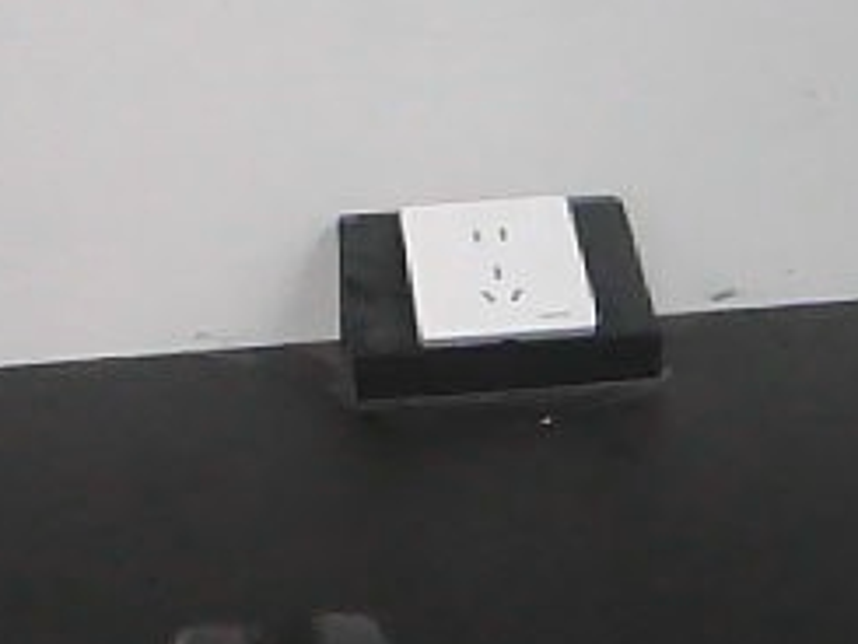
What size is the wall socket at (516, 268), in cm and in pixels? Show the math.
True span ~ 8.3 cm
Opposite edges: (412, 278), (583, 263)
Span in the image = sqrt((583 - 412)**2 + (278 - 263)**2) = 172 px
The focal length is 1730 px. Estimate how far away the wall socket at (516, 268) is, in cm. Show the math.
Depth = focal length * true span / span in the image = 1730 * 8.3 / 172 = 83.5 cm
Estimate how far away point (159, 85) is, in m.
0.853
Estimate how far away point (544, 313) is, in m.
0.822
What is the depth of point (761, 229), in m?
0.899
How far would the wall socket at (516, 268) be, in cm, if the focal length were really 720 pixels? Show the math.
Depth = focal length * true span / span in the image = 720 * 8.3 / 172 = 34.7 cm
